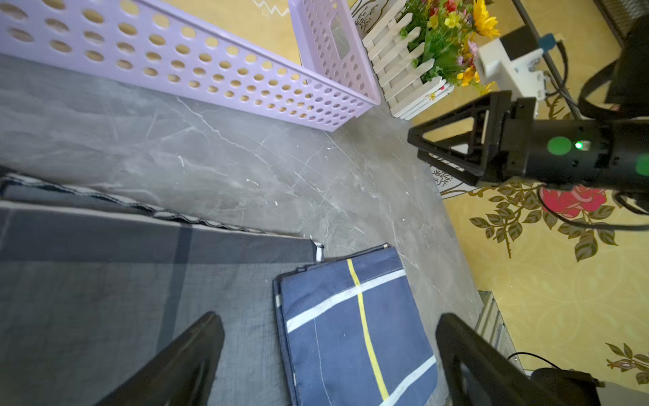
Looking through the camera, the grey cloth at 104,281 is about twelve centimetres away.
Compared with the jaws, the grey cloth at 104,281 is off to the left.
